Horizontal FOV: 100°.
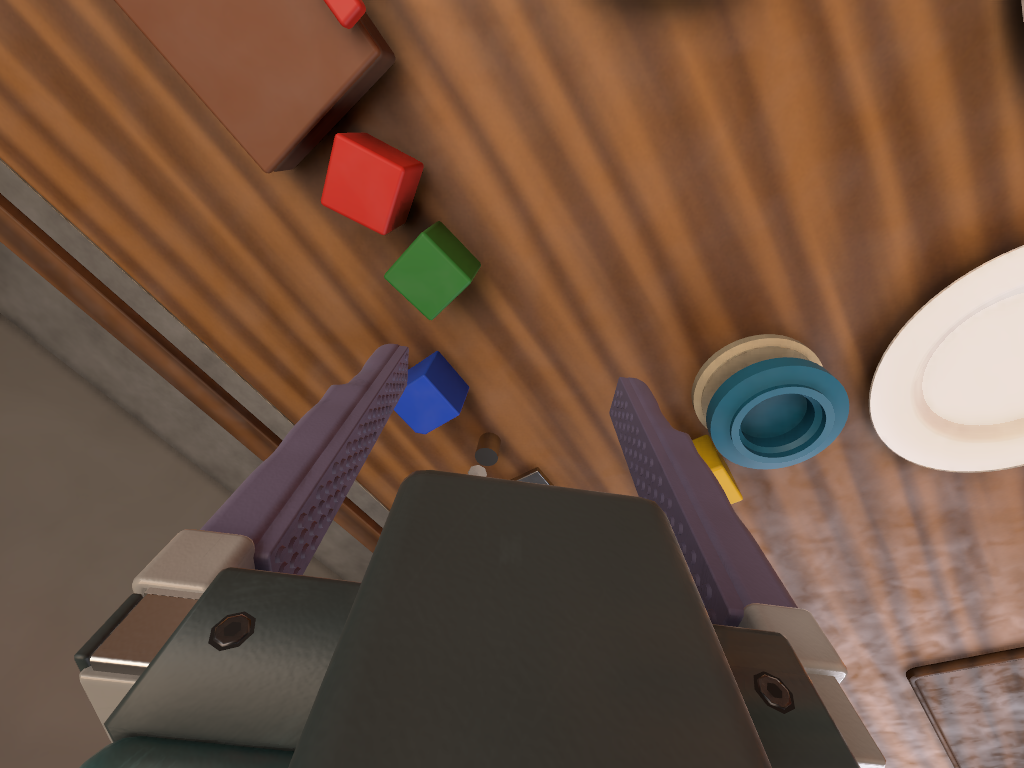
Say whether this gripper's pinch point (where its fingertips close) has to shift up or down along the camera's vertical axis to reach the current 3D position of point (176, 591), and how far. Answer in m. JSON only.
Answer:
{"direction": "down", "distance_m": 0.032}

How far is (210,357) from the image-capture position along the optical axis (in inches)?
63.52

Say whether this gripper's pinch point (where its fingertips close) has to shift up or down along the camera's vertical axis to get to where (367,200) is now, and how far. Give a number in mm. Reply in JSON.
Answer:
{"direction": "up", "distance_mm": 127}

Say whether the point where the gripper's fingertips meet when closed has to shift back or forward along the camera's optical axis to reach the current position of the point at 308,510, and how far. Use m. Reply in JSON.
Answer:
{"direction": "back", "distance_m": 0.081}

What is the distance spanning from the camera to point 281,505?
83 millimetres

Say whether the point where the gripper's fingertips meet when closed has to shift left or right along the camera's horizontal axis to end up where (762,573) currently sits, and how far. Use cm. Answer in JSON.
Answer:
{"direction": "right", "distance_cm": 5.0}

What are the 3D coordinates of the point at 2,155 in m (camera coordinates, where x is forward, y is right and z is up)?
(0.362, -0.429, 0.192)

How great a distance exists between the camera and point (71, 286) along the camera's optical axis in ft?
1.32

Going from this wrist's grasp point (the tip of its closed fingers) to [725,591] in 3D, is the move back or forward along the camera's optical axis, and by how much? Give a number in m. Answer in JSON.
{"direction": "back", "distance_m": 0.088}

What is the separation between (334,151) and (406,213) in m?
0.07

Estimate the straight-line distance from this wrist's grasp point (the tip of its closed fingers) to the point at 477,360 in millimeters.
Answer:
249

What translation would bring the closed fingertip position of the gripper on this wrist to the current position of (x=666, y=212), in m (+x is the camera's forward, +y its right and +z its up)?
(0.162, 0.119, 0.131)

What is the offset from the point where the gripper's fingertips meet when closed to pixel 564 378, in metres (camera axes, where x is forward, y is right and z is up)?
(0.246, 0.051, 0.004)

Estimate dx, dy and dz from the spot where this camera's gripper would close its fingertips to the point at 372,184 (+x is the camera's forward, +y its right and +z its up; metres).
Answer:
(0.127, -0.096, 0.136)

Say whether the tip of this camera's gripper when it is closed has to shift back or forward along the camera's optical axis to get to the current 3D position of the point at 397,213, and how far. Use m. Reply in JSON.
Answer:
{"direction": "forward", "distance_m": 0.149}

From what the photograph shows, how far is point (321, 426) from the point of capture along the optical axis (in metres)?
0.11

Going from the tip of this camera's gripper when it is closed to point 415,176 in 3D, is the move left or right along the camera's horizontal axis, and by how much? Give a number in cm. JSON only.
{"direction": "left", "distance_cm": 7.2}

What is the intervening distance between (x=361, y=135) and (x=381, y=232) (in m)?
0.07

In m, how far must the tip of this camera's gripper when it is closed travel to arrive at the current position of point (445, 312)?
0.24

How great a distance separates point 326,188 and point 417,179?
67 millimetres
